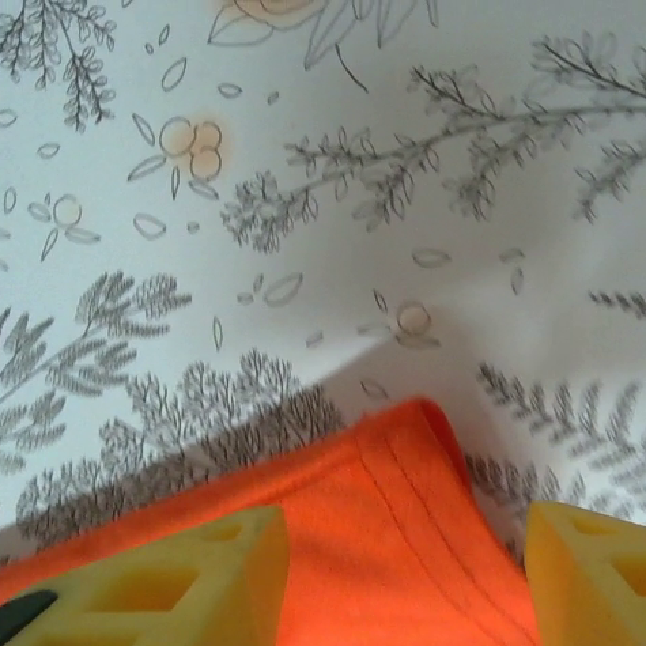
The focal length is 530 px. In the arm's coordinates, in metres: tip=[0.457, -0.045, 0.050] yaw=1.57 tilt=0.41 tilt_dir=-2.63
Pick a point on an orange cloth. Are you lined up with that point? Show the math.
Orange cloth: at (400, 567)
Where the gripper would land: (427, 479)
Error right in the picture ~ -0.007 m
Error up in the picture ~ -0.023 m
Picture right, in the arm's axes = (cos(yaw), sin(yaw)) = (cos(1.57), sin(1.57)) = (0.001, 1.000)
Picture up, in the arm's axes = (-sin(yaw), cos(yaw)) = (-1.000, 0.001)
Move = error right * picture right + error up * picture up = -0.007 * (0.001, 1.000) + (-0.023) * (-1.000, 0.001) = (0.023, -0.007) m
New position = tip + move = (0.457, -0.045) + (0.023, -0.007) = (0.480, -0.052) m
Distance to move = sqrt(0.023**2 + (-0.007)**2) = 0.024 m
Lined up (within 0.02 m)? 0.024 >= 0.02, so no
